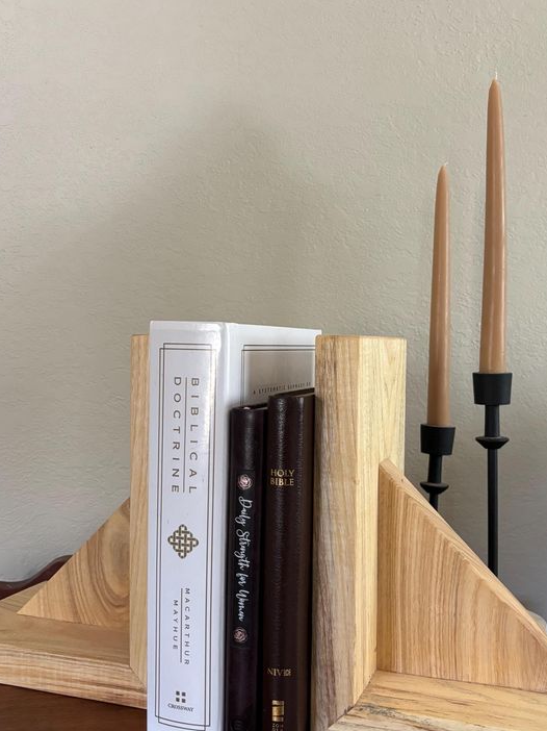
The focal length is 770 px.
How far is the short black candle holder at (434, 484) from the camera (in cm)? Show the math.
Edge pixels: (443, 426), (435, 510)
Physical size ~ 7.8 cm
Size in the image = sqrt((443 - 435)**2 + (510 - 426)**2) = 84 px
Depth = focal length * physical size / size in the image = 770 * 7.8 / 84 = 71.5 cm
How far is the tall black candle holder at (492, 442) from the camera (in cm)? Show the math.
Edge pixels: (493, 372), (493, 574)
Physical size ~ 18.2 cm
Size in the image = 574 - 372 = 202 px
Depth = focal length * physical size / size in the image = 770 * 18.2 / 202 = 69.4 cm
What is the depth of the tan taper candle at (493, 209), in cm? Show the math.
Edge pixels: (491, 81), (491, 374)
Physical size ~ 26.3 cm
Size in the image = 374 - 81 = 293 px
Depth = focal length * physical size / size in the image = 770 * 26.3 / 293 = 69.1 cm
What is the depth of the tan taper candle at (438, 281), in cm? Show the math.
Edge pixels: (438, 170), (438, 427)
Physical size ~ 23.9 cm
Size in the image = 427 - 170 = 257 px
Depth = focal length * physical size / size in the image = 770 * 23.9 / 257 = 71.6 cm
